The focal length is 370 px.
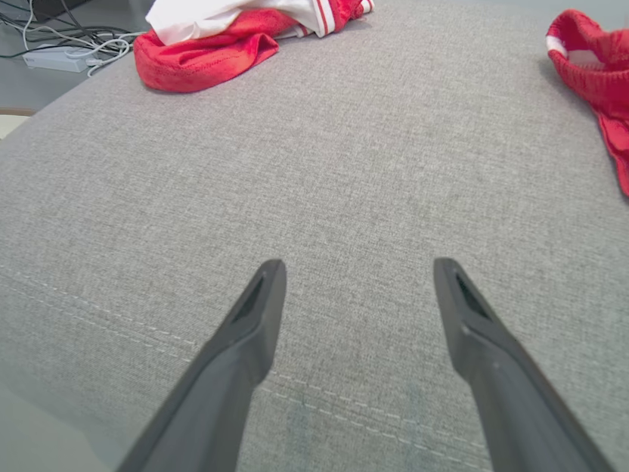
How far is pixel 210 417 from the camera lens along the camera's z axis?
6.5 cm

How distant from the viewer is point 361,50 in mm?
277

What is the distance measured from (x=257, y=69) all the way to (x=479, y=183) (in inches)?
6.93

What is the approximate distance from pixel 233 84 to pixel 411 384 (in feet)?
0.718

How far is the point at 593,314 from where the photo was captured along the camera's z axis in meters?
0.135

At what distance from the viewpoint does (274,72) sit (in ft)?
0.865

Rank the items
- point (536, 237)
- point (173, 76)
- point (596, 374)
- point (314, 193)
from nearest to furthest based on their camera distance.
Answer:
point (596, 374) < point (536, 237) < point (314, 193) < point (173, 76)

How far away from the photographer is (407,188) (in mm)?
183

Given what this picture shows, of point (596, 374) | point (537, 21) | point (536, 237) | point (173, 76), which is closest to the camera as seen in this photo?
point (596, 374)

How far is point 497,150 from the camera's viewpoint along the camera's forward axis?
192 mm

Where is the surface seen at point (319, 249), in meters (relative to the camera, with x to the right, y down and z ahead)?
(0.002, 0.007, 0.172)

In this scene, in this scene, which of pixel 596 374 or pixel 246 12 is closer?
pixel 596 374

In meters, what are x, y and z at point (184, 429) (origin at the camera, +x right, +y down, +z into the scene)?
(-0.021, 0.031, 0.062)

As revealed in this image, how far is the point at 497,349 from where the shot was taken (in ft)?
0.224

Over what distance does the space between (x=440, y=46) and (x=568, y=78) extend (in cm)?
10.0

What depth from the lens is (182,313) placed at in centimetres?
17.1

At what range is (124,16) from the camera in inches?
56.54

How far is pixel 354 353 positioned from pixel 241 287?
58 mm

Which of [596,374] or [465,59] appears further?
[465,59]

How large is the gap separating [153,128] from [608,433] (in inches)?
10.62

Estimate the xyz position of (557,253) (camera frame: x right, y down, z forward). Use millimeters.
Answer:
(108, 8, 152)

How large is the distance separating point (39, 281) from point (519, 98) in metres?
0.288

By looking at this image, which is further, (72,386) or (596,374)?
(72,386)
